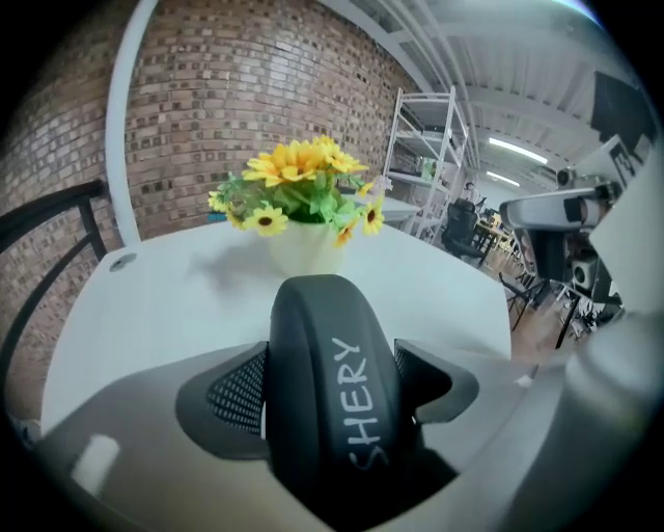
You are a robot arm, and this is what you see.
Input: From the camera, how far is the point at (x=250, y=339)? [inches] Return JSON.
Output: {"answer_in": 5.1}
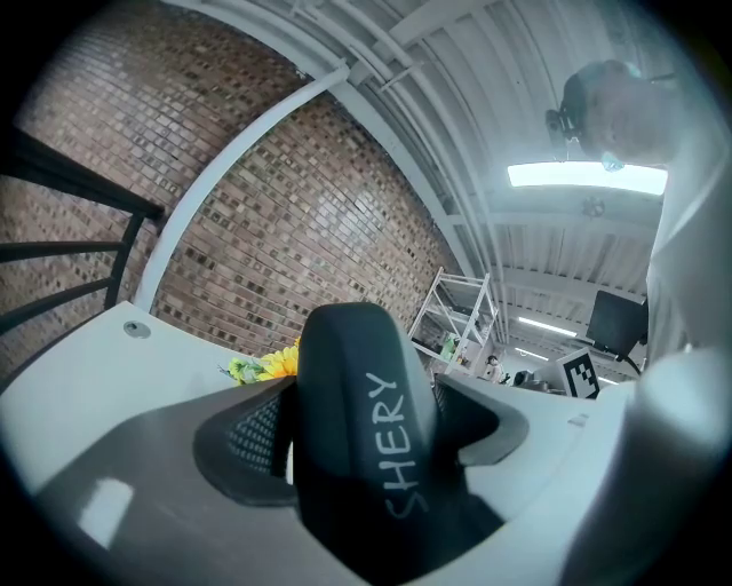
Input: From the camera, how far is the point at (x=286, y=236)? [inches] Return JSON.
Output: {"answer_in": 38.0}
